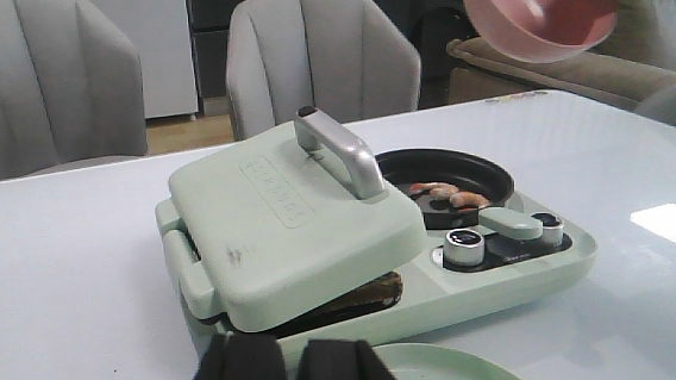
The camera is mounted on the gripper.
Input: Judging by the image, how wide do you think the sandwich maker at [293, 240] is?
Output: About 17.5 centimetres.
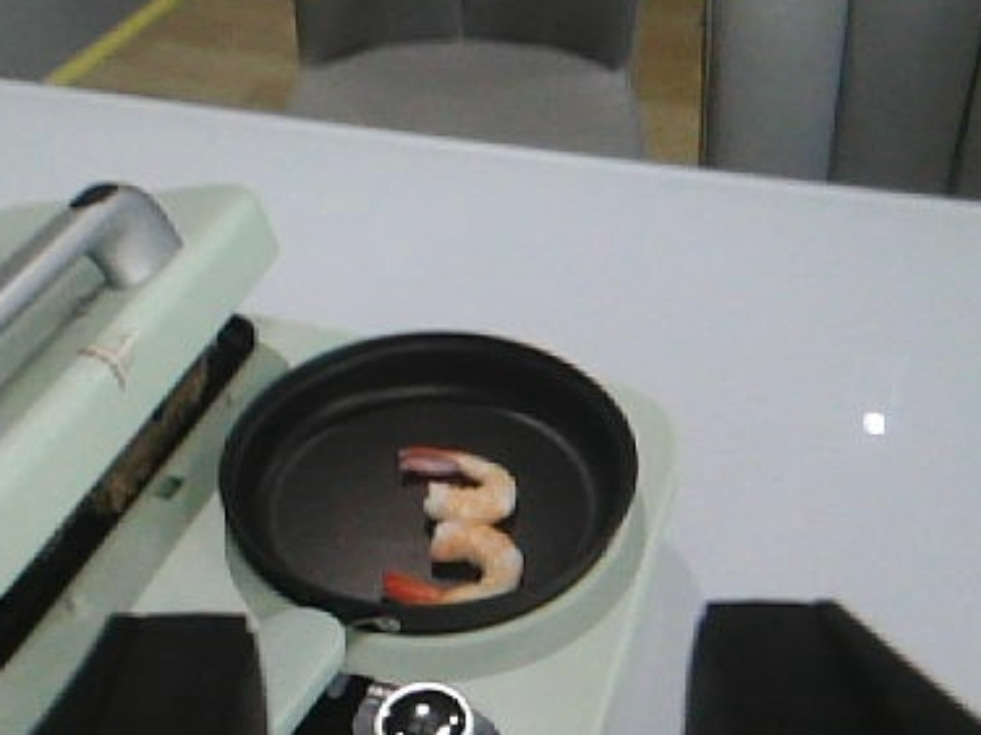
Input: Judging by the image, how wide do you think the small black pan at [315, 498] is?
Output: About 16.0 centimetres.
